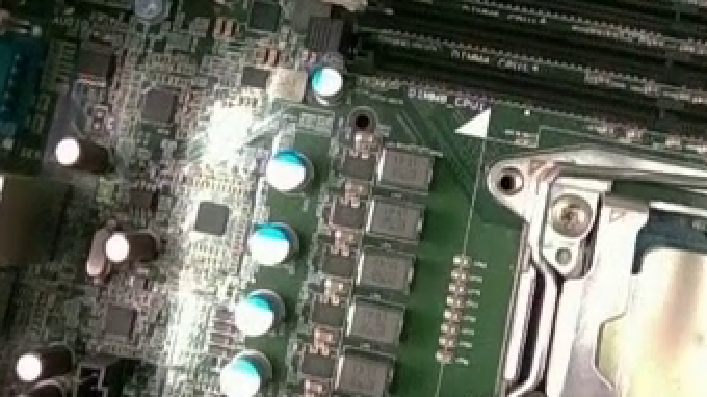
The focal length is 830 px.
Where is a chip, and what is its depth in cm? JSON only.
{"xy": [362, 373], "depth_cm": 16.0}
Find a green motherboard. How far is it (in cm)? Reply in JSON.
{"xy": [192, 92], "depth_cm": 17.5}
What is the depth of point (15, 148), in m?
0.17
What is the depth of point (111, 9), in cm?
17.8
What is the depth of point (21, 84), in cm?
17.3
